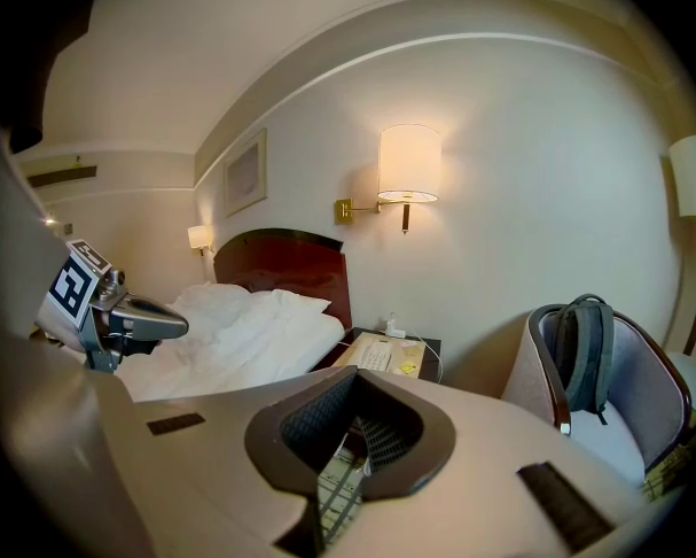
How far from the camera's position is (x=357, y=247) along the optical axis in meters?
0.939

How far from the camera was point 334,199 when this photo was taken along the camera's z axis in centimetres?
93.9

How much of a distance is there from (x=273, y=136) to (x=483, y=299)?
5.707 ft

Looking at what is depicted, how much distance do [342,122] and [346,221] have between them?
1.952 ft

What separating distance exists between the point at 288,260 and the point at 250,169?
92.0cm

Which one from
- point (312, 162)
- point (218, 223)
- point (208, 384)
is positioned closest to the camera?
point (208, 384)

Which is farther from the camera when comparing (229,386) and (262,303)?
(262,303)

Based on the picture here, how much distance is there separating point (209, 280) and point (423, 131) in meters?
3.003

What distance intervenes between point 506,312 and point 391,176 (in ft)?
2.602

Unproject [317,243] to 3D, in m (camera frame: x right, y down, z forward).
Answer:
(-0.192, -0.216, 1.051)

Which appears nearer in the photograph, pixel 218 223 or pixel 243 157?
pixel 243 157

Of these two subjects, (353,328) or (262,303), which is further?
(353,328)

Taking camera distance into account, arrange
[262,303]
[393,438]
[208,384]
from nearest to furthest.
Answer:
[393,438] → [208,384] → [262,303]

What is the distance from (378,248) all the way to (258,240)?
40.76 inches

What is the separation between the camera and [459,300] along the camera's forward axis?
0.736 m

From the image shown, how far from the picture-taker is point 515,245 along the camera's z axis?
558mm

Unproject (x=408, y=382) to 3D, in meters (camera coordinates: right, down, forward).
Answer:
(0.034, 0.060, 0.087)

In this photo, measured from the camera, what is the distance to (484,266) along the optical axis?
648mm

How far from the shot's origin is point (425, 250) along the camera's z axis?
76.7cm

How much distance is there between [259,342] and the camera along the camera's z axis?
64.6 cm

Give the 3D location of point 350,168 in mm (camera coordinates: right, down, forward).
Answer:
(8, -600, 847)

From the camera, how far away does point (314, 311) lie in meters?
1.017

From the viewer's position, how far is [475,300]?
0.697 metres
